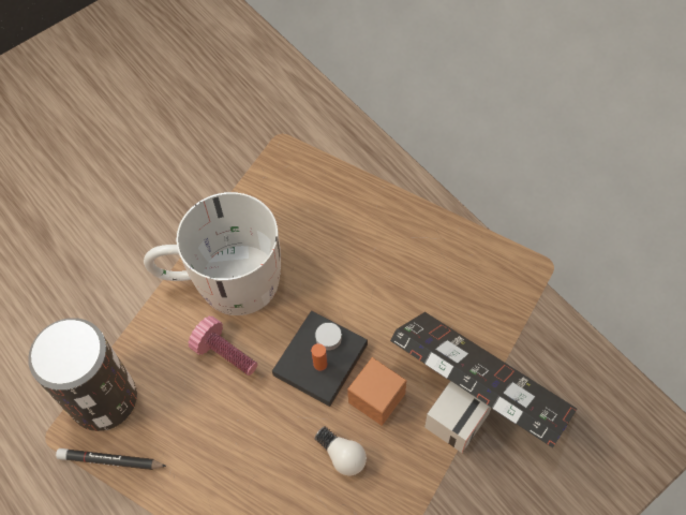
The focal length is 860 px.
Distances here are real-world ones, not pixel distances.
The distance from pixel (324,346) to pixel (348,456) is 11.4 cm.
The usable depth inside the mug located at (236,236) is 9.1 cm.
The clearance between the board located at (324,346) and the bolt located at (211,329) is 1.5 cm.
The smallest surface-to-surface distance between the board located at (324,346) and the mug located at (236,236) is 4.3 cm.
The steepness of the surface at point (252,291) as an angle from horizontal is 87 deg.
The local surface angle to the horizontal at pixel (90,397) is 90 deg.
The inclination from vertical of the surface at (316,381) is 90 deg.
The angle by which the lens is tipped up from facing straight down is 29 deg.
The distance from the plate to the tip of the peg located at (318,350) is 3.5 cm.
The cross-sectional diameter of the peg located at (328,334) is 2.5 cm.
